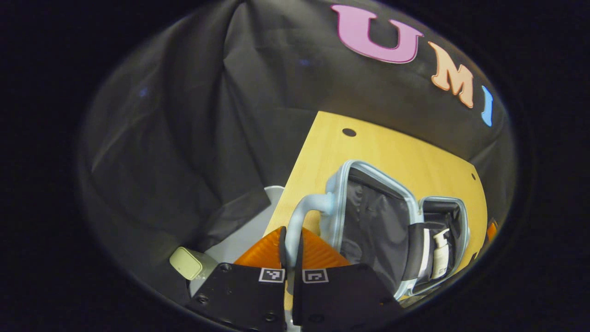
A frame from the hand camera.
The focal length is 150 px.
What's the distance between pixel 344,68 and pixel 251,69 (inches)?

13.3 in.

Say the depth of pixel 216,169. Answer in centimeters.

61.9 cm.

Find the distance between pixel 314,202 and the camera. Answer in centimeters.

16.1 cm.

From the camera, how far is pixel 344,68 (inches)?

14.8 in.

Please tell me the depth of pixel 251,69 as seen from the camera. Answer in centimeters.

41.7 cm.

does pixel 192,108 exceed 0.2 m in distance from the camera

Yes.

